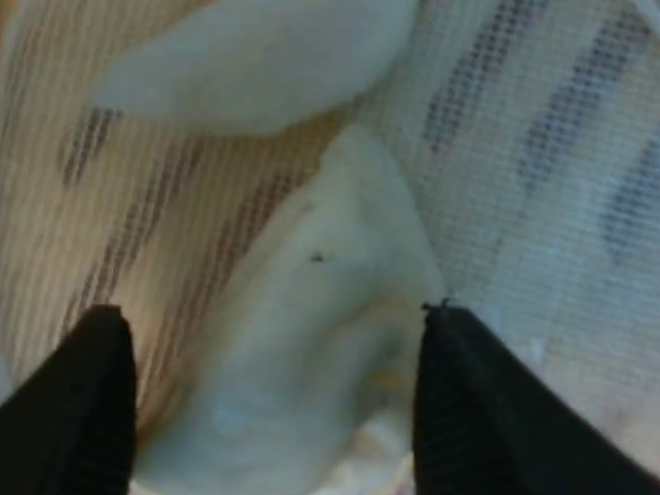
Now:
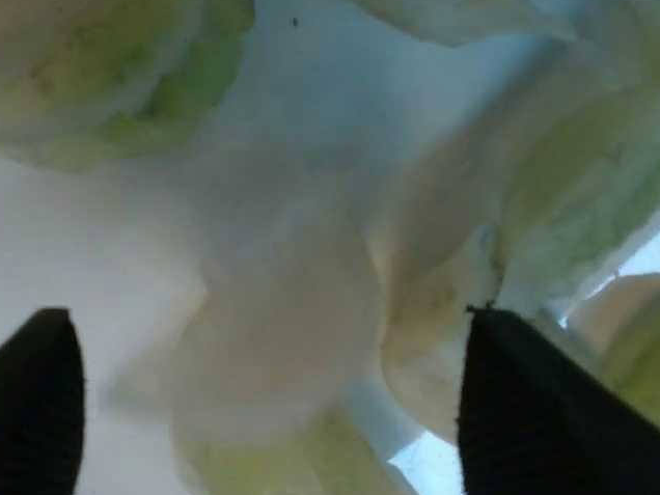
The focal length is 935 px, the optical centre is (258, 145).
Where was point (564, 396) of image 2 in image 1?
on the gripper
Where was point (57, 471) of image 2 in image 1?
on the gripper
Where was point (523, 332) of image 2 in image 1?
on the gripper
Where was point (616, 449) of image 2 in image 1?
on the gripper
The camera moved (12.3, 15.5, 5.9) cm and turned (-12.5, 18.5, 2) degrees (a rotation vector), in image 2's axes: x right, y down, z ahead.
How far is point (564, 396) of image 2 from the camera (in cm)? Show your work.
Match in image 1: it moves with the camera, so can't triangulate
Depth ~ 9.2 cm
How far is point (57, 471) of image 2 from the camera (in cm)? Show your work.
Match in image 1: it moves with the camera, so can't triangulate
Depth ~ 10.1 cm
